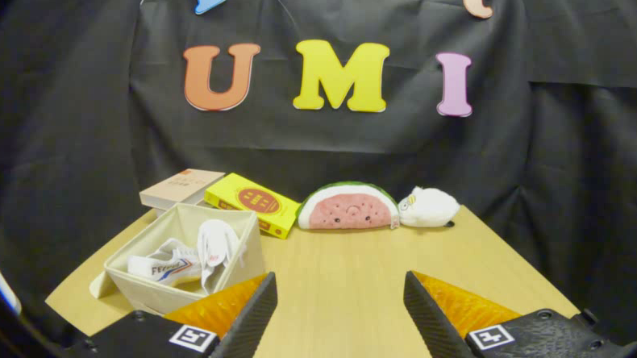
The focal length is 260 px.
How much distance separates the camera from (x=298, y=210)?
0.759 meters

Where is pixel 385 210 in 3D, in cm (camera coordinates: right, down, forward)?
(19.2, 10.9, 73.8)

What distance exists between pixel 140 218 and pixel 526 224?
154.8cm

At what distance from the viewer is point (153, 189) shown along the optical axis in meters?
0.665

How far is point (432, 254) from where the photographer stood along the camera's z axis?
60.8 cm

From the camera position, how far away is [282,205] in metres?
0.782

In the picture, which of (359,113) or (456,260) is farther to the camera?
(359,113)

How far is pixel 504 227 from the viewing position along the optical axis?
1022mm

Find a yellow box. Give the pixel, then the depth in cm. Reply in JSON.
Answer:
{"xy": [252, 201], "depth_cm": 73.4}

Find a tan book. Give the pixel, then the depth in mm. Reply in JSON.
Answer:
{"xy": [181, 187], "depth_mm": 712}

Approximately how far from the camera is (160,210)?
616mm

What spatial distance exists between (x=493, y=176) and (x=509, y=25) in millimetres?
853

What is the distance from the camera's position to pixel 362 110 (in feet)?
3.155

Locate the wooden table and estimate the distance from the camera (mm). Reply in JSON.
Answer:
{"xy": [347, 319], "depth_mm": 401}

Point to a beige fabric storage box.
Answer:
(146, 287)

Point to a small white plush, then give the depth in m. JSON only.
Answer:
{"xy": [428, 207], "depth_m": 0.720}

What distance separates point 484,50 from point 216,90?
3.816 feet

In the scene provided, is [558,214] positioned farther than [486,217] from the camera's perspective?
No

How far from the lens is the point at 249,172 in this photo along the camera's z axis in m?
1.043

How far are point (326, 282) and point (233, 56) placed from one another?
100.7cm

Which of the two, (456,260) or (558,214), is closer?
(456,260)

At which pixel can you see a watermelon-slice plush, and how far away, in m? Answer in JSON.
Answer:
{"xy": [347, 207], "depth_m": 0.720}

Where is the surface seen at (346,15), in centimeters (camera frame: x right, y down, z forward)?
(9.3, -75.3, 84.7)
